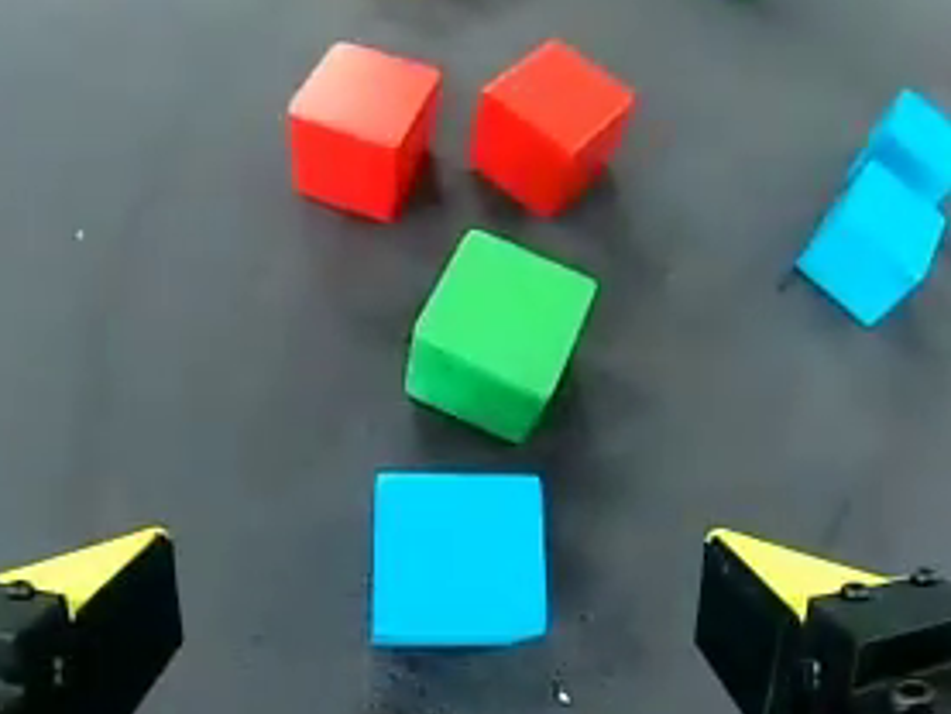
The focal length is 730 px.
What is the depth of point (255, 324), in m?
0.171
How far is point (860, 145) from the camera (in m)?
0.234
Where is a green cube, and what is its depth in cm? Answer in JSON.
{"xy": [506, 310], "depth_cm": 14.6}
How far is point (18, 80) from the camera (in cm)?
20.4
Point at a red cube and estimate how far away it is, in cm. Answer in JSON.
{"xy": [362, 114], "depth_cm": 16.8}
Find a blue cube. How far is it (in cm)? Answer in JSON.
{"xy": [461, 578], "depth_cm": 11.8}
